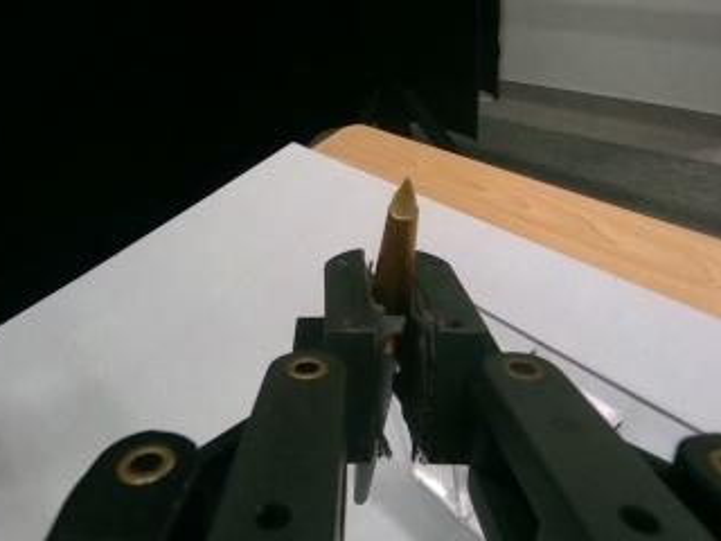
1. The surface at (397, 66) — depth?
1.473 m
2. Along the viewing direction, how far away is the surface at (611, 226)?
0.436 m
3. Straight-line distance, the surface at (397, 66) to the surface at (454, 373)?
1.533 m
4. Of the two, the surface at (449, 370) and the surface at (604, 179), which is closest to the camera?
The surface at (449, 370)
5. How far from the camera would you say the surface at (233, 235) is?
0.492 m
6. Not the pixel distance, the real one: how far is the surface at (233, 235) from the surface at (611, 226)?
0.352 m
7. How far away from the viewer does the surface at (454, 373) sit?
0.078 m
